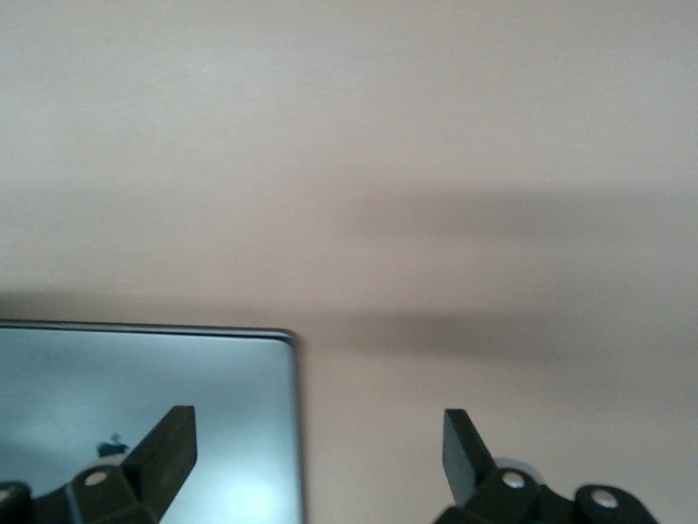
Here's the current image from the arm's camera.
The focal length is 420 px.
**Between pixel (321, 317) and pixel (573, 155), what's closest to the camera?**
pixel (573, 155)

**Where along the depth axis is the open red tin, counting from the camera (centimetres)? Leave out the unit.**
no open red tin visible

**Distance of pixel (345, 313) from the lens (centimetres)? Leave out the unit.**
30

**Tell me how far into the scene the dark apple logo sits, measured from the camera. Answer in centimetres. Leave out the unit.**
34

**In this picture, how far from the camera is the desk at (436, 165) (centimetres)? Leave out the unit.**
27

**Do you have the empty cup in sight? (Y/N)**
N

